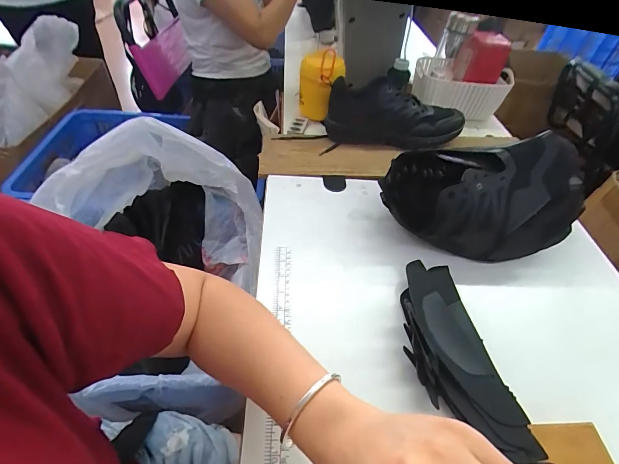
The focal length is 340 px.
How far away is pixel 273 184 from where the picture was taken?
1.949 feet

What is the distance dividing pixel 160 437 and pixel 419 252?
440 millimetres

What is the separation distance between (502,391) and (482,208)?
0.723 feet

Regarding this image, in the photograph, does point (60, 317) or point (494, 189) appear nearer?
point (60, 317)

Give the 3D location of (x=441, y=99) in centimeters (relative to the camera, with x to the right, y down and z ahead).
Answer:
(30.8, -30.9, 79.7)

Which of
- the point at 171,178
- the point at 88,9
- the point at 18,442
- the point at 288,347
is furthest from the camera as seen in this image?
the point at 88,9

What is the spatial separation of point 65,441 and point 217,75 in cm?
104.2

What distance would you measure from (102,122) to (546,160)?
1.093m

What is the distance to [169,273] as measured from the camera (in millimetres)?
301

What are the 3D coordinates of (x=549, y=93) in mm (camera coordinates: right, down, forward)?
(969, -563, 1382)

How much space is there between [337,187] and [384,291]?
8.30 inches

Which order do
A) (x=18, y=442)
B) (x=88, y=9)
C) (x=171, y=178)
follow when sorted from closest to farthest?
(x=18, y=442), (x=171, y=178), (x=88, y=9)

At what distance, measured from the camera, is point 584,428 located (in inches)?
12.83

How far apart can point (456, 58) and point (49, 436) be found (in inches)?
35.66

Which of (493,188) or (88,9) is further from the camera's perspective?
(88,9)

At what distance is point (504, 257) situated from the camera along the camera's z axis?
486 mm

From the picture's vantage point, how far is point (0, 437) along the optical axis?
176 millimetres

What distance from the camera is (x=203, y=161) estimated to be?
66.3 centimetres

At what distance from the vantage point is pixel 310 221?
0.549 m

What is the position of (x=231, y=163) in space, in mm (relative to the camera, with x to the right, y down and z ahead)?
(-151, -131, 655)

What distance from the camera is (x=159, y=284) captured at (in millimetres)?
282

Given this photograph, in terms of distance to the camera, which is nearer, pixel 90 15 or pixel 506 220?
pixel 506 220

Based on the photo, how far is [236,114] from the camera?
89.8 centimetres
